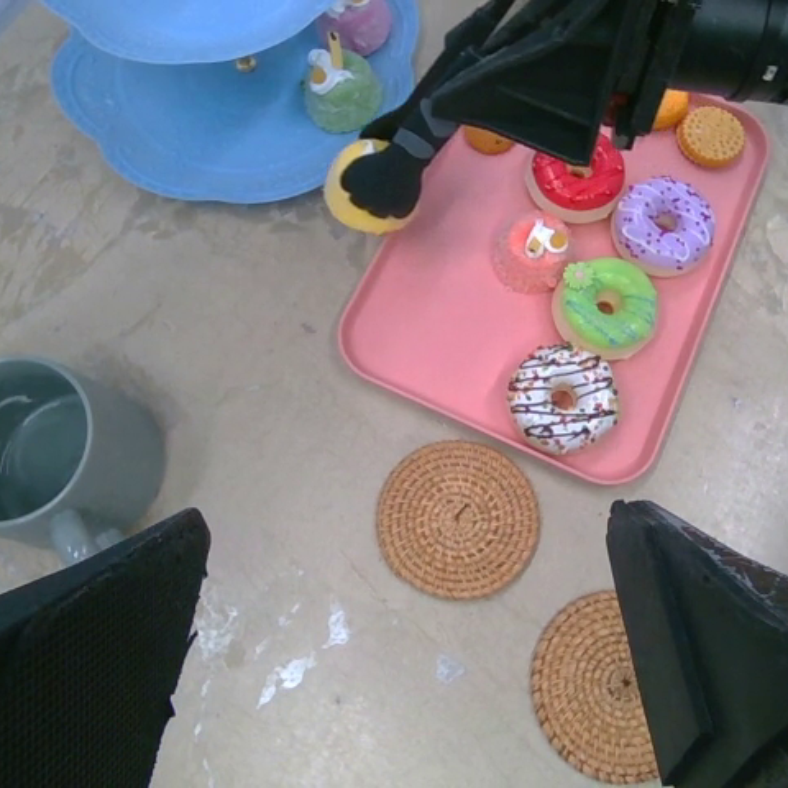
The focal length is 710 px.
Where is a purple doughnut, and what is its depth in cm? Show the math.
Location: (664, 250)
Edges: (621, 199), (705, 250)
Span in pixels = √((705 − 621)² + (250 − 199)²) = 98 px
Actual span ≈ 6.5 cm
Distance = focal length × actual span / span in pixels = 710 × 6.5 / 98 = 47.1 cm
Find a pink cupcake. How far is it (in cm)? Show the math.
Location: (529, 255)
Edges: (515, 289), (551, 217)
Span in pixels = √((551 − 515)² + (289 − 217)²) = 80 px
Actual span ≈ 5.2 cm
Distance = focal length × actual span / span in pixels = 710 × 5.2 / 80 = 46.1 cm
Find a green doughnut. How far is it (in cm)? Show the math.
Location: (606, 294)
Edges: (554, 308), (655, 308)
Span in pixels = 655 − 554 = 101 px
Actual span ≈ 6.4 cm
Distance = focal length × actual span / span in pixels = 710 × 6.4 / 101 = 45.0 cm
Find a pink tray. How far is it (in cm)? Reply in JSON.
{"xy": [442, 329], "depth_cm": 47.3}
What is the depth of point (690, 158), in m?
0.513
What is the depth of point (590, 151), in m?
0.317
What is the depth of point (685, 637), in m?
0.107
